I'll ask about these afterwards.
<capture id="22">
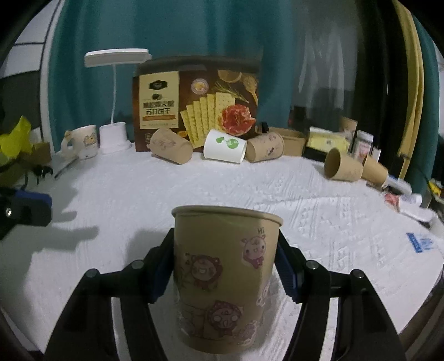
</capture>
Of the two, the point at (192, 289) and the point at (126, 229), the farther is the point at (126, 229).
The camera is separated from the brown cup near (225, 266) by 7.1 centimetres.
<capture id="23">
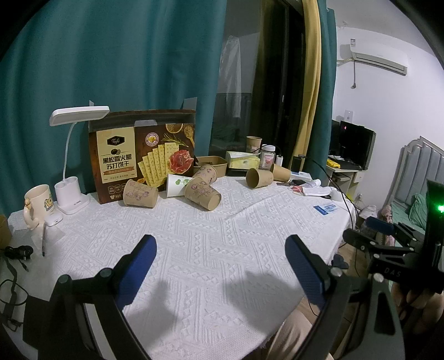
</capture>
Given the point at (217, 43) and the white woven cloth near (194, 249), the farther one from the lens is the point at (217, 43).
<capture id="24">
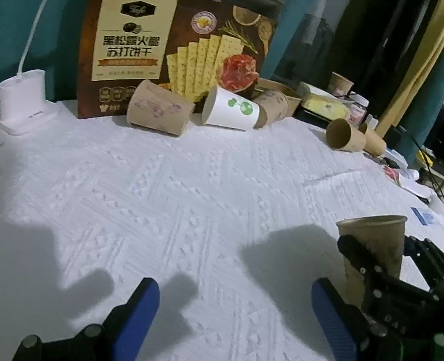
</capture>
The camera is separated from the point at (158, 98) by 31.6 centimetres.
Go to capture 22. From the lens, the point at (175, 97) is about 36.4 centimetres away.
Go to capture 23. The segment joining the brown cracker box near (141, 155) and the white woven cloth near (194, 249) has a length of 30.3 centimetres.
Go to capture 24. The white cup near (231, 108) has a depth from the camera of 38.0 centimetres.
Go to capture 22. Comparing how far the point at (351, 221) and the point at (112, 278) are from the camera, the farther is the point at (351, 221).
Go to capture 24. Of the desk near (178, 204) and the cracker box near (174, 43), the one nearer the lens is the desk.
